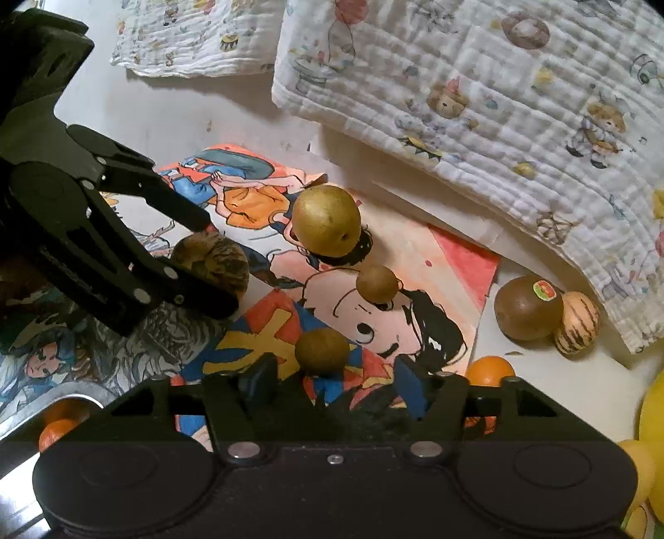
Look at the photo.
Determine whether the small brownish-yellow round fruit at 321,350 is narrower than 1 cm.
No.
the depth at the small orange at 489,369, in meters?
0.160
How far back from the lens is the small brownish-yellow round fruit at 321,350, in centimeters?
16.1
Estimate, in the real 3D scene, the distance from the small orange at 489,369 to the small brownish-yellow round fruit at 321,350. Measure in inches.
3.8
